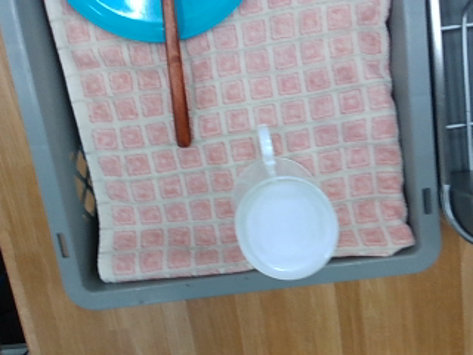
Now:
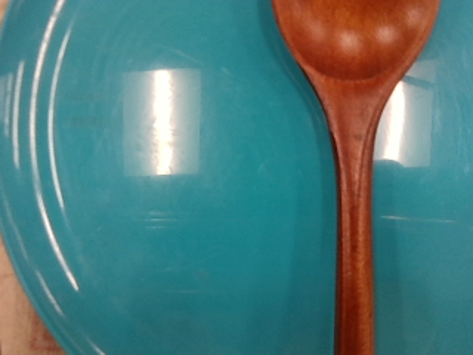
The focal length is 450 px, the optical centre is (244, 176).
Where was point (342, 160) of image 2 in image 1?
out of view
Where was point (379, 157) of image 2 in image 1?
out of view
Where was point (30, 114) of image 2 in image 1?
out of view
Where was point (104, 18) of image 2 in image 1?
out of view
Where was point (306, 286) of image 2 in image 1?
out of view
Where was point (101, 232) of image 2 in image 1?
out of view
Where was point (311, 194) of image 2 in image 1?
out of view
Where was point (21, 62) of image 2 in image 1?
out of view
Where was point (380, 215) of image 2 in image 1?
out of view
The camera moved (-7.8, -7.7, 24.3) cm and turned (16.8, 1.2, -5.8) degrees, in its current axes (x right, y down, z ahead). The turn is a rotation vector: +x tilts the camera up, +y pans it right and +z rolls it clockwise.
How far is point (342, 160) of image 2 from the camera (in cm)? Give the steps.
In image 1: out of view, so can't triangulate
Depth ≈ 11.1 cm
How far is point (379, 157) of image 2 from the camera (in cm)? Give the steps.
In image 1: out of view, so can't triangulate
Depth ≈ 11.8 cm
